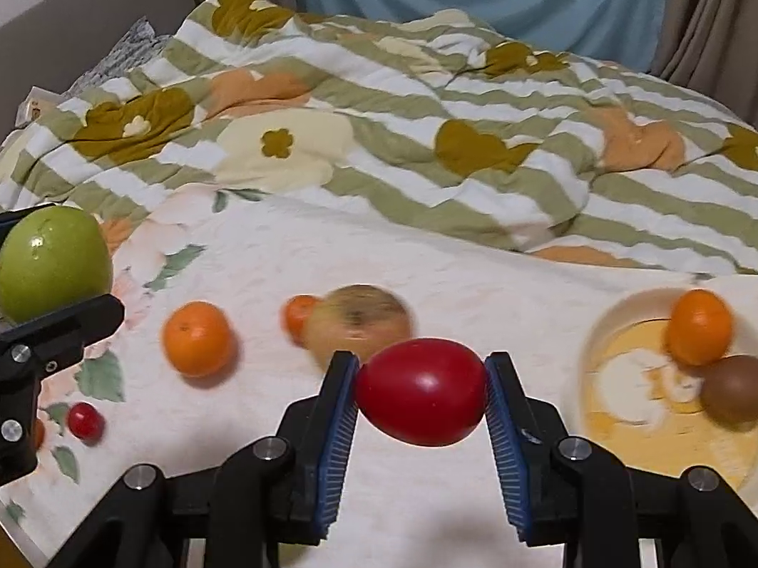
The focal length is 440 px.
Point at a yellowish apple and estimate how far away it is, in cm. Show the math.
Pixel: (357, 322)
Edge pixels: (303, 348), (400, 300)
Apparent size = sqrt((400 - 303)**2 + (348 - 300)**2) = 108 px
True size ~ 7.1 cm
Distance = focal length * true size / apparent size = 440 * 7.1 / 108 = 28.9 cm
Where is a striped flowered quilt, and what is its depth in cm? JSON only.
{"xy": [418, 126], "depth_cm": 79.0}
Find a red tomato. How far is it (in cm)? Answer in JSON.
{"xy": [421, 391], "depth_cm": 10.1}
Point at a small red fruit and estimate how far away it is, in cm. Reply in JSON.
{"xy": [84, 420], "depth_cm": 24.9}
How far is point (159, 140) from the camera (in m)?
0.879
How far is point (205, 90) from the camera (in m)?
0.888
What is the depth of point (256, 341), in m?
0.328
